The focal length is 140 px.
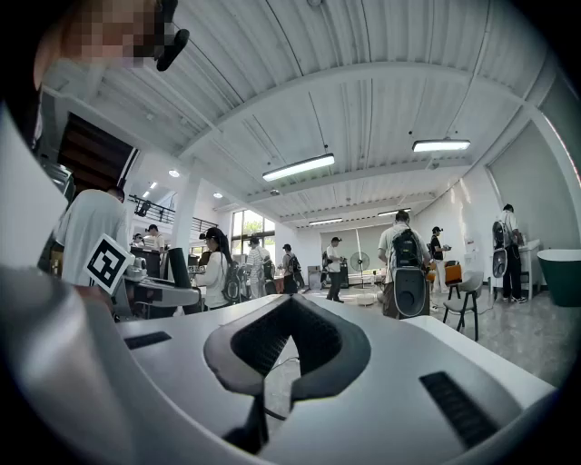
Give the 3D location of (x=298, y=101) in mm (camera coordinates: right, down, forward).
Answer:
(80, -1505, 1305)

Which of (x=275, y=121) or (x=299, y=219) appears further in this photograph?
(x=299, y=219)

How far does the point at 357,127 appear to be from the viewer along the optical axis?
164.6 centimetres

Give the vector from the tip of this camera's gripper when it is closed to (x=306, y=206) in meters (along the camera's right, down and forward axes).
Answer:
(0.494, -0.742, 4.367)

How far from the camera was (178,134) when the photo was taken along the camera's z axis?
1492mm

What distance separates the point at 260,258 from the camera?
245.6 cm

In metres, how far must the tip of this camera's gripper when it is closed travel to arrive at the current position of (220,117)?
2.166

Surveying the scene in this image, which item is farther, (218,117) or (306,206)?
(306,206)

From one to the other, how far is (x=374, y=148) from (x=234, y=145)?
2362 mm

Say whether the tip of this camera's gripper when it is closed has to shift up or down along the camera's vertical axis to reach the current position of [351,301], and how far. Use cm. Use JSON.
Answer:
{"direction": "down", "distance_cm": 198.6}

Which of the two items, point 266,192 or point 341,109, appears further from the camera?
point 266,192

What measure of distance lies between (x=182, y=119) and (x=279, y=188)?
2352 mm

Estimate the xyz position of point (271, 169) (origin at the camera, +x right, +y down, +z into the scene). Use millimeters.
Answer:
(-388, -1152, 2597)

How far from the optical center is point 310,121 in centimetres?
159.4

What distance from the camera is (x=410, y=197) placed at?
3.657 m

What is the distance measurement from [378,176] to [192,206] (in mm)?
3528

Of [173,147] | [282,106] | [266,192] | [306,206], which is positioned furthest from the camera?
[306,206]

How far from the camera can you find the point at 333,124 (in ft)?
5.375

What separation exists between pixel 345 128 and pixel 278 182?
5.896ft

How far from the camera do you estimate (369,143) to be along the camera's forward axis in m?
1.911

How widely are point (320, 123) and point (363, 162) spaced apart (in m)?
1.266

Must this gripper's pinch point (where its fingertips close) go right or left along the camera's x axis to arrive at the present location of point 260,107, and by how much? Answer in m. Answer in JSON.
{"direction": "left", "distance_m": 0.331}

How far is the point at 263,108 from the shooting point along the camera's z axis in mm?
1249

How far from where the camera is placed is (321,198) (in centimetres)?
395.6

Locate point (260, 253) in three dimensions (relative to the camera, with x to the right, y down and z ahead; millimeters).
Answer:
(-565, 486, 2496)

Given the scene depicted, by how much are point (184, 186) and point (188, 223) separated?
65.4 cm

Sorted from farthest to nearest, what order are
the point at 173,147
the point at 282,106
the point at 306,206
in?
the point at 306,206, the point at 173,147, the point at 282,106
